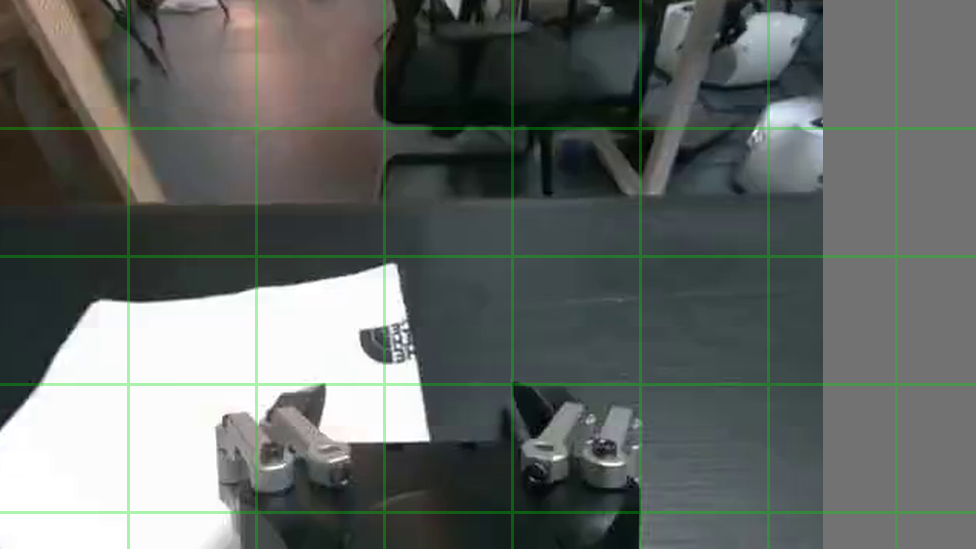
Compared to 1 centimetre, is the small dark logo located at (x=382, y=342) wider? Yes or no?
yes
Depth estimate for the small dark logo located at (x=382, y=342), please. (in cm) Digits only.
26.0
